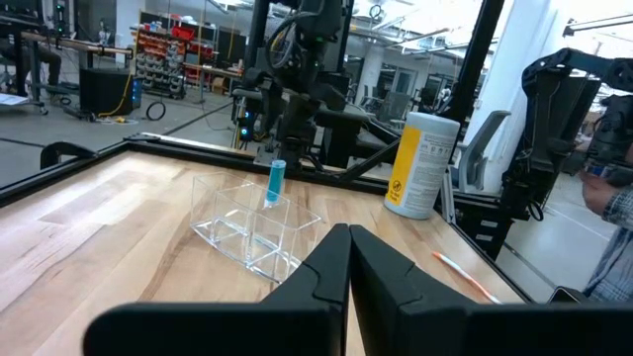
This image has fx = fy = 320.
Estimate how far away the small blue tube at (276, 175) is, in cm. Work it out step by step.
Actual size ≈ 6.4 cm
Opposite edges: (272, 202), (279, 160)
Size in the image = √((279 - 272)² + (202 - 160)²) = 43 px
Depth = focal length · actual size / size in the image = 320 · 6.4 / 43 = 47.6 cm
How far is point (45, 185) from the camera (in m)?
0.384
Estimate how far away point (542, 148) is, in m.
0.765
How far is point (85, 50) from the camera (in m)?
3.327
